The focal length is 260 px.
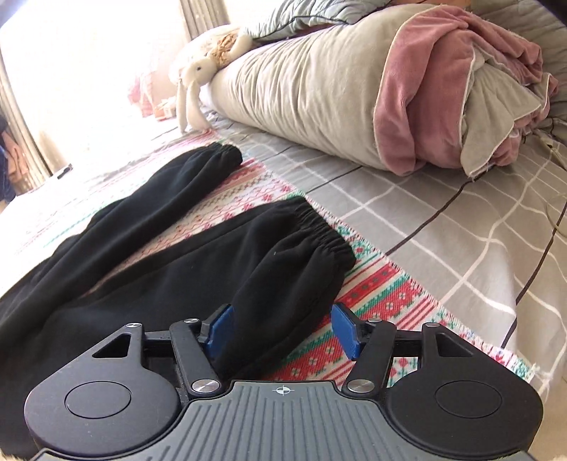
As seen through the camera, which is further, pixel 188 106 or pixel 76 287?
pixel 188 106

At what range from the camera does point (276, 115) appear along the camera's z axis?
1.189 feet

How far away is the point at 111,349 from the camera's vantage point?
71 mm

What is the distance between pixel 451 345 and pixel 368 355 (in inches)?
1.27

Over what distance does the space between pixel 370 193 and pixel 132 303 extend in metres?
0.29

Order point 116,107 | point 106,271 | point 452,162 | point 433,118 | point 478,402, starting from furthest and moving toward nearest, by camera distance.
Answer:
1. point 116,107
2. point 106,271
3. point 452,162
4. point 433,118
5. point 478,402

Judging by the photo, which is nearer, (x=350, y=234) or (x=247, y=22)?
(x=350, y=234)

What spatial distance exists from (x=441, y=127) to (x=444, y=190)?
0.10m

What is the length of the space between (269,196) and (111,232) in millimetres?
232

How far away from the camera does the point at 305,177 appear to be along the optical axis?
0.35 metres

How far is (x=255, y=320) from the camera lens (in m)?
0.17

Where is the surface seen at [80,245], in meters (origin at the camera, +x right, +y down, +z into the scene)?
(-0.293, 0.000, 0.296)

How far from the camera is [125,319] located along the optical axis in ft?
0.64

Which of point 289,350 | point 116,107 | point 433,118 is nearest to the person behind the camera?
point 289,350

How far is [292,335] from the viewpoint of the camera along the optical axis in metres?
0.16

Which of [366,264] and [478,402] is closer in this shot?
[478,402]

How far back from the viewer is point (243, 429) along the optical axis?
4.3 cm

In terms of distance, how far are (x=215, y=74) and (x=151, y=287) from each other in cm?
62.3

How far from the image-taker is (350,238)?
0.25 metres

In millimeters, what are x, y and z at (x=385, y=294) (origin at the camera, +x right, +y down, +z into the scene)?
(80, 40, 199)

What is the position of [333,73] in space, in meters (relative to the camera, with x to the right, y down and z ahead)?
(0.051, -0.183, 0.237)

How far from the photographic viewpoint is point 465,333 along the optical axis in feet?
0.51

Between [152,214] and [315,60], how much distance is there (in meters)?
0.29
